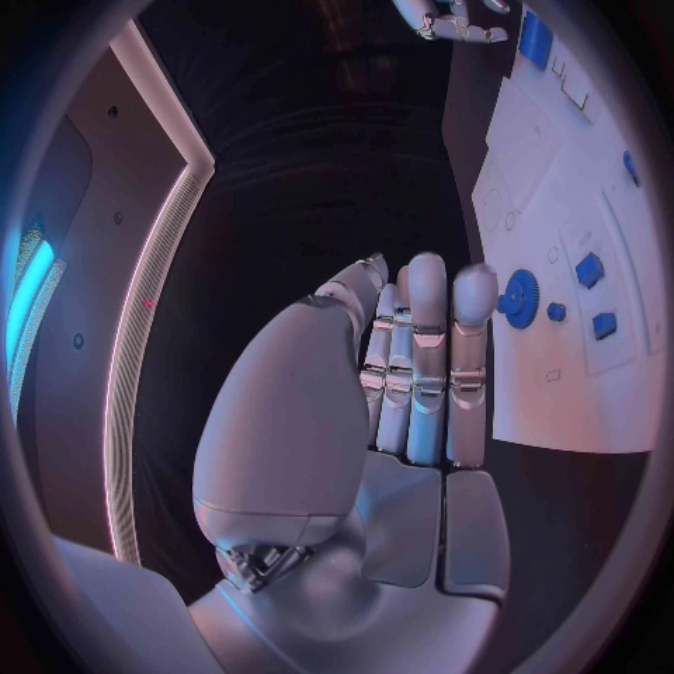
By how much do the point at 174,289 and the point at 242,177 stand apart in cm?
83.2

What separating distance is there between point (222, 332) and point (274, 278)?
342 millimetres

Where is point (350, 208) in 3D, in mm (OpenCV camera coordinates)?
(45, -479, 810)

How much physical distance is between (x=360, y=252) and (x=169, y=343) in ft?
4.10

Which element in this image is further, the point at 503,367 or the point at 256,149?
the point at 256,149

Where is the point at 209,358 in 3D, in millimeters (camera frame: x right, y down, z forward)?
(-658, 85, 830)

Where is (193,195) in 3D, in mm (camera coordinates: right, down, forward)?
(-1352, -1042, 1254)

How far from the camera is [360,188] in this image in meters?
0.83

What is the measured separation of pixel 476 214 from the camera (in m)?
0.29

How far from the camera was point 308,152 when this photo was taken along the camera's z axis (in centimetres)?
100.4

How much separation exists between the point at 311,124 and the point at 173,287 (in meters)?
1.38

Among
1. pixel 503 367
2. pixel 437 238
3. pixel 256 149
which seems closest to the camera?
pixel 503 367

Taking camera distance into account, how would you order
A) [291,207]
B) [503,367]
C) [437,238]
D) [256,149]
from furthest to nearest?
[256,149] > [291,207] > [437,238] > [503,367]

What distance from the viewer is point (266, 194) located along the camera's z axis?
3.273ft

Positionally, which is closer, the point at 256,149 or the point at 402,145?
the point at 402,145

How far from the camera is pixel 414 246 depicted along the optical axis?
695 millimetres

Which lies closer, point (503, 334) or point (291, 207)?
point (503, 334)

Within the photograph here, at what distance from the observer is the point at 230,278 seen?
2.953ft

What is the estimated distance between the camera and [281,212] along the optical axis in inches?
36.08

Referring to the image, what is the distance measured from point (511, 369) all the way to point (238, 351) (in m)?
0.91

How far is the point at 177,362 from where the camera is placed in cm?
89.4

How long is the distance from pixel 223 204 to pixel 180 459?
1389 mm

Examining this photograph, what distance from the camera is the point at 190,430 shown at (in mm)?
791
